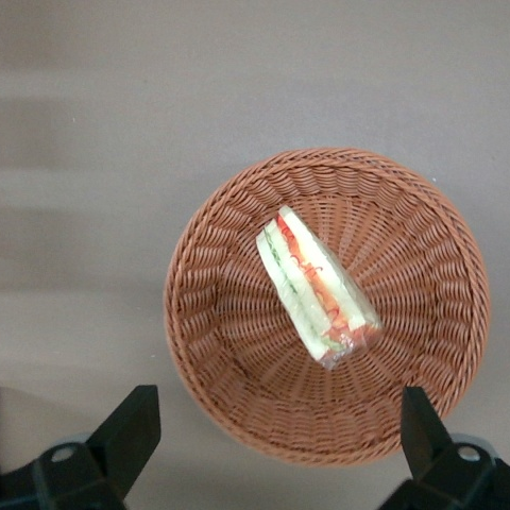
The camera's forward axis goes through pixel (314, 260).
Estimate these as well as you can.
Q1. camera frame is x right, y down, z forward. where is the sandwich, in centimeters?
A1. (0.0, 1.9, 31.7)

